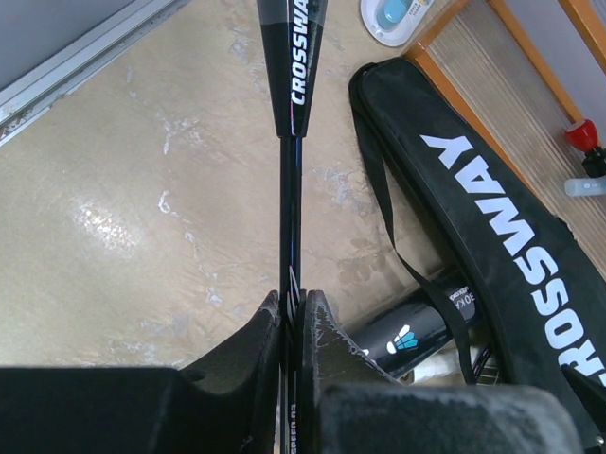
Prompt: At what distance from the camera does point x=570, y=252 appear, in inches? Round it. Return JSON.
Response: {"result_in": 17}

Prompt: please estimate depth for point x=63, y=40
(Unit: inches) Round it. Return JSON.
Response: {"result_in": 13}

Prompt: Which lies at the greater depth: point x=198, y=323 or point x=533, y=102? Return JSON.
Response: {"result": "point x=533, y=102"}

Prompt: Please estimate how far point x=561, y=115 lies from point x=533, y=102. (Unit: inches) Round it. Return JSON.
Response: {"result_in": 2}

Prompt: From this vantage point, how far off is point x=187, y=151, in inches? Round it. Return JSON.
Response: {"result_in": 14}

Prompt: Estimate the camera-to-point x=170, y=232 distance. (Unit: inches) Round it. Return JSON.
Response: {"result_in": 13}

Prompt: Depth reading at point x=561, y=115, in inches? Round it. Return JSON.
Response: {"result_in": 22}

